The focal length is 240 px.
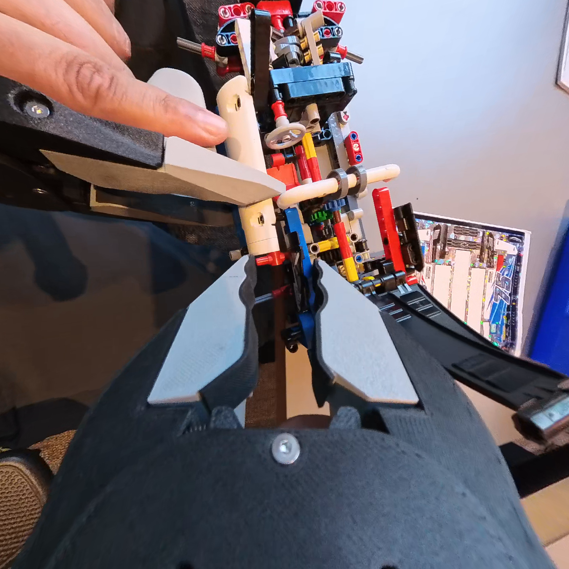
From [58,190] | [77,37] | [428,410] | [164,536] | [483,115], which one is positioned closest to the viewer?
[164,536]

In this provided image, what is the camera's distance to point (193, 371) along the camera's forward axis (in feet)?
0.229

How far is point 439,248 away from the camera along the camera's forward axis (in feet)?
0.787

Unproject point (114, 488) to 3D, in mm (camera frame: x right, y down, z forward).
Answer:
(-31, 38, 44)

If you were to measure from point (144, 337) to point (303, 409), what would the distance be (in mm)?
182

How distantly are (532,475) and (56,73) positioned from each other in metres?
0.498

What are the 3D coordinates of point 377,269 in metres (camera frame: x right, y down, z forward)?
(0.061, -0.010, 0.157)

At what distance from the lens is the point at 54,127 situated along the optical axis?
7.8 centimetres

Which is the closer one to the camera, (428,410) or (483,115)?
(428,410)

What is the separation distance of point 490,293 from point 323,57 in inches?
11.08

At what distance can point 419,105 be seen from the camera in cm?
22.1

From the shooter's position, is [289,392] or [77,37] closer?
[77,37]

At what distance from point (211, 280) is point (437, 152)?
0.896 ft

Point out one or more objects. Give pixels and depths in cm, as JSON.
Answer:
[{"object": "black strap", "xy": [462, 348], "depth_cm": 10.6}, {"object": "blue box", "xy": [551, 308], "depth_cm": 28.5}, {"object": "sticker sheet", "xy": [471, 276], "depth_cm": 25.6}, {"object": "half-built lego vehicle", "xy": [311, 172], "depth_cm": 14.7}, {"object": "grey steering wheel", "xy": [285, 135], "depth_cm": 13.3}, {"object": "white panel", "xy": [243, 138], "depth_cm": 13.2}]

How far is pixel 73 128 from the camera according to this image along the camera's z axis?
8.0cm

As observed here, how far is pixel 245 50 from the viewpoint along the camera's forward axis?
0.126 metres

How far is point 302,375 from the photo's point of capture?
20.3cm

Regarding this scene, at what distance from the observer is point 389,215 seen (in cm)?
15.1
